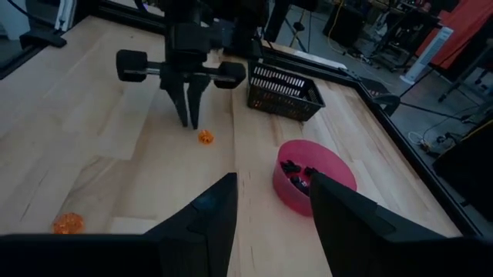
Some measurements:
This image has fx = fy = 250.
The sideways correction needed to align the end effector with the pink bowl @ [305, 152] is 7.7 centimeters to the right.
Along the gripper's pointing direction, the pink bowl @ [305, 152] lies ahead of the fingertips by 26.9 centimeters.
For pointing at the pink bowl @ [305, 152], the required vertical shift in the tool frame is down.
